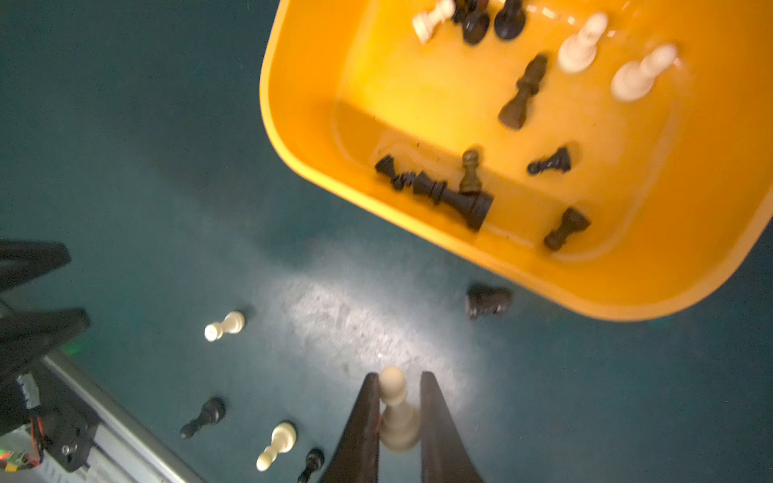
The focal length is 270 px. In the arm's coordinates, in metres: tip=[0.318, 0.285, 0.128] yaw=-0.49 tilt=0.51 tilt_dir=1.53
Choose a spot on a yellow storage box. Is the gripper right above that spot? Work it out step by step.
Yellow storage box: at (293, 125)
Where the gripper would land: (391, 392)
Offset right in the image ≈ -0.080 m
Offset up in the image ≈ 0.115 m
Image right, in the arm's axes = (cos(yaw), sin(yaw)) = (cos(-0.49), sin(-0.49)) = (0.882, -0.471)
Image up, in the arm's axes = (-sin(yaw), cos(yaw)) = (0.471, 0.882)
Move = offset right * image right + offset up * image up = -0.080 * (0.882, -0.471) + 0.115 * (0.471, 0.882) = (-0.016, 0.139) m
Goal = tip + move = (0.318, 0.285) + (-0.016, 0.139) = (0.302, 0.424) m
Length of the move = sqrt((-0.016)^2 + 0.139^2) = 0.140 m
Lined up (within 0.02 m)? 0.140 >= 0.02, so no
